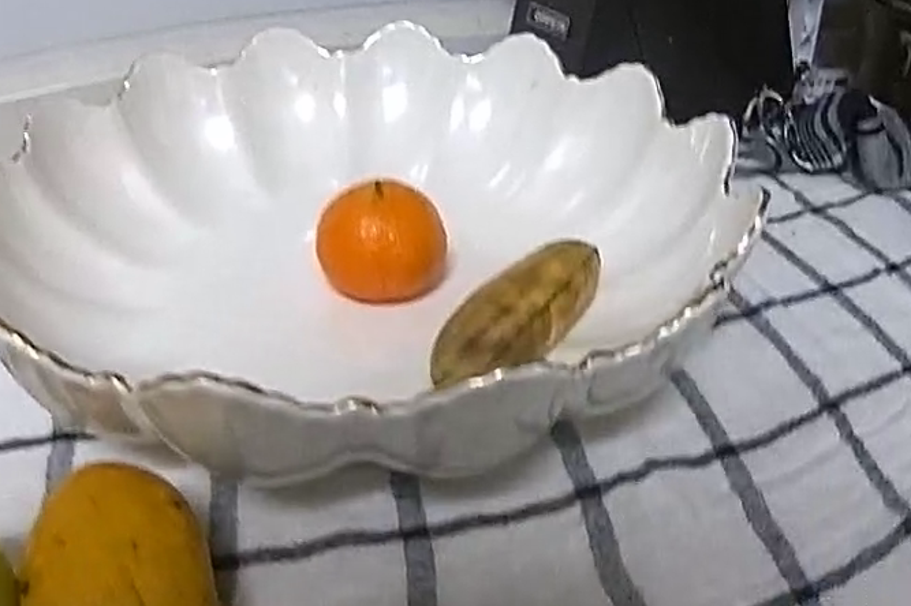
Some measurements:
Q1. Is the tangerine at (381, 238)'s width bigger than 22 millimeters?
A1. yes

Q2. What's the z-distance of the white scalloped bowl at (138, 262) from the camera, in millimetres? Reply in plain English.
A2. The white scalloped bowl at (138, 262) has a depth from the camera of 323 millimeters.

